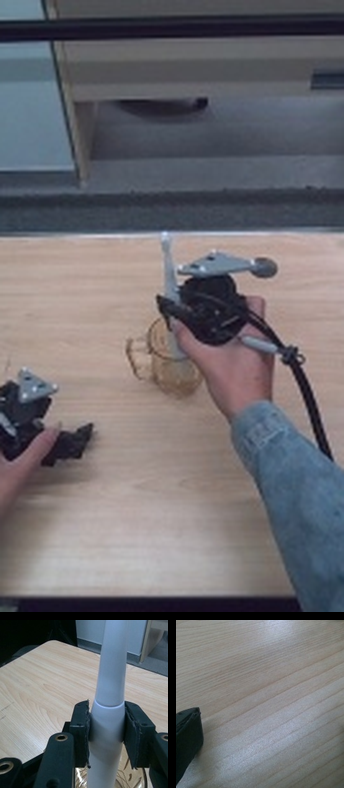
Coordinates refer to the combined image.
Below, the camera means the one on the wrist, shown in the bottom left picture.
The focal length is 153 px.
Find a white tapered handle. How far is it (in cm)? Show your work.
Location: (111, 672)
Edge pixels: (93, 703), (124, 704)
Apparent span = sqrt((124 - 93)^2 + (704 - 703)^2) = 31 px
True span: about 1.7 cm
Distance = focal length * true span / apparent span = 153 * 1.7 / 31 = 8.4 cm
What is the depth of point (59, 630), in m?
1.320
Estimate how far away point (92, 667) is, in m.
0.401
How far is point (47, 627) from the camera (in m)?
1.468
